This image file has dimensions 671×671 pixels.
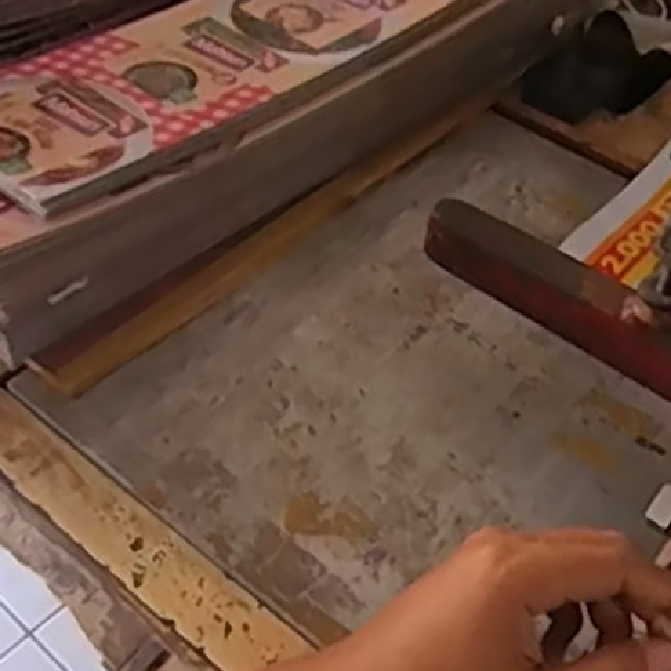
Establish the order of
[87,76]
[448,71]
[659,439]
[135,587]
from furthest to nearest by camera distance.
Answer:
1. [448,71]
2. [87,76]
3. [659,439]
4. [135,587]

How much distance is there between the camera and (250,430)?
0.505m

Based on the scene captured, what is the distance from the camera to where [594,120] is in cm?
70.5

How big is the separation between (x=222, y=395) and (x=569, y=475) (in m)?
0.189

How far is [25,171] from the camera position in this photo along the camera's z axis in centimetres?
49.9

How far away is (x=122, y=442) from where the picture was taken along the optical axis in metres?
0.494

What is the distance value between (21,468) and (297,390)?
145 millimetres

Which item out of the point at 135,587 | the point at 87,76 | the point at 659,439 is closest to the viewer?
the point at 135,587

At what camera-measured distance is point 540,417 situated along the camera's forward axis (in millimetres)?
518

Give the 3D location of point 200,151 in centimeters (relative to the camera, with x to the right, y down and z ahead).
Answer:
(-7.5, -10.3, 53.7)

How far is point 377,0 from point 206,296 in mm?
244

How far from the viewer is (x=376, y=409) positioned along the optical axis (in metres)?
0.517

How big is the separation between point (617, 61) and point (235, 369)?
376mm

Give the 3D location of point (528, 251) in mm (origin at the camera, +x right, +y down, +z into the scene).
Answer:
(97, -42, 479)

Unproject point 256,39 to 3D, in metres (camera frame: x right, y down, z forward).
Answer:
(-0.050, -0.188, 0.610)

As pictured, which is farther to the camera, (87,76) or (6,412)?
(87,76)

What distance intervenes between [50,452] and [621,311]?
29.4cm

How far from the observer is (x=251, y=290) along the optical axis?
570 millimetres

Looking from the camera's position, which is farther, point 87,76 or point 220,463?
point 87,76

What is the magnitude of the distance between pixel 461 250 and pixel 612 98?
274 mm

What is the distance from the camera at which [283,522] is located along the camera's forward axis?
1.531 ft

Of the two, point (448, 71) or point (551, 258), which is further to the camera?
point (448, 71)

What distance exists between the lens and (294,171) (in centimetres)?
59.8
